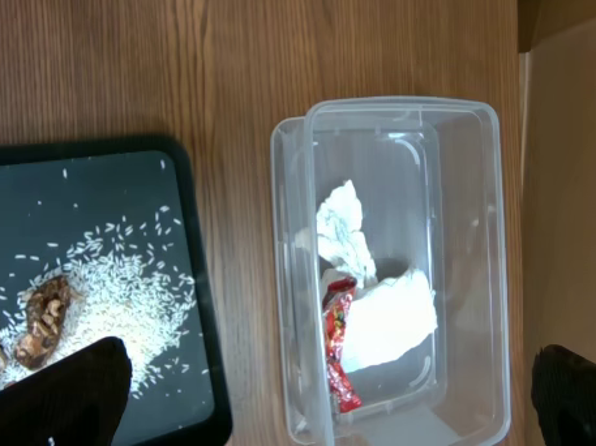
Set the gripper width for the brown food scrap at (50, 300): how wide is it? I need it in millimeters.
~27 millimeters

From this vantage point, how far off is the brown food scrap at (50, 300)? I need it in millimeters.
~320 millimeters

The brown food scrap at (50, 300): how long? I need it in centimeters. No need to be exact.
~7 centimeters

